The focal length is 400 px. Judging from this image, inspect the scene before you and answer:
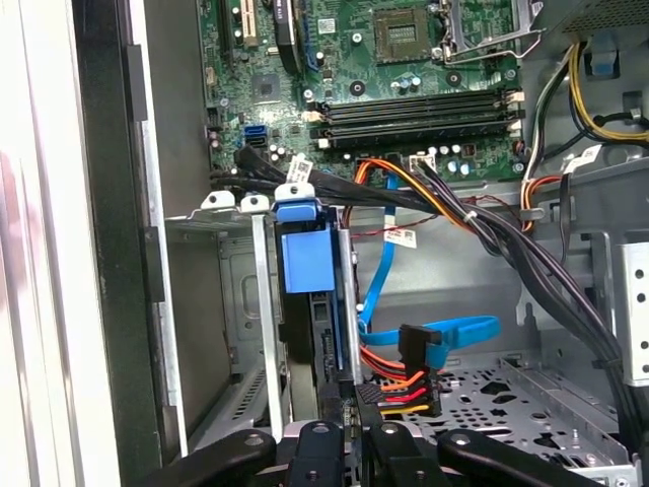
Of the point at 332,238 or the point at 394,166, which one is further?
the point at 394,166

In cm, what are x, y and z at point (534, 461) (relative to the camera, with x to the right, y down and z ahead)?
(5.1, 5.1, 9.6)

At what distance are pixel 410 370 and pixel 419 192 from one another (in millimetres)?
121

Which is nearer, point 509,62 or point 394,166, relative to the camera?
point 394,166

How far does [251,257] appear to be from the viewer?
331 millimetres

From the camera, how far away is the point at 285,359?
0.600ft

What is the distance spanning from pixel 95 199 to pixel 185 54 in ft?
0.519

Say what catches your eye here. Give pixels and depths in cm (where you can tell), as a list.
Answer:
- wire plug [394, 391]
- blue data cable [465, 332]
- disk [304, 260]: 17.7 cm

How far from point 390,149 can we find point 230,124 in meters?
0.127

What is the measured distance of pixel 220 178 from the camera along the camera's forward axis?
290 mm

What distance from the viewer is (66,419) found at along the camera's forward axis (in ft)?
1.141

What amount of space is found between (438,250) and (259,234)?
196 millimetres

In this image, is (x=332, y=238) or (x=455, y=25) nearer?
(x=332, y=238)

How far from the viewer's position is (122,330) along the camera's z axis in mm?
163

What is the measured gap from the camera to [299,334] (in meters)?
0.182

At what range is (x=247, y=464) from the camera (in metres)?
0.100

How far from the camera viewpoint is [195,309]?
255 millimetres

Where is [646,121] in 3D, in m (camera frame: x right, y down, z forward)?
(0.255, -0.100, 0.313)
